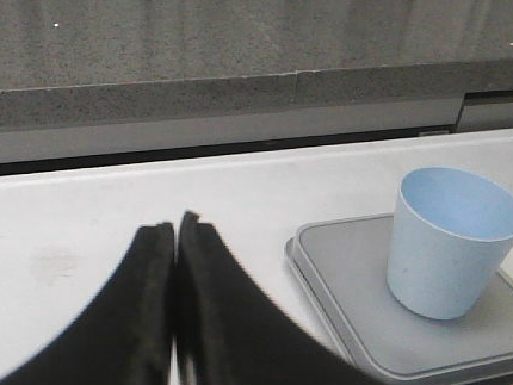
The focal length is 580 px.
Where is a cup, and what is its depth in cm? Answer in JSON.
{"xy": [462, 243], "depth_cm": 34.7}
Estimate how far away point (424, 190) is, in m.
0.40
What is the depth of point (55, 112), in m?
0.55
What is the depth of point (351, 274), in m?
0.43
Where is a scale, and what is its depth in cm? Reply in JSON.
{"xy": [477, 367], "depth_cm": 36.8}
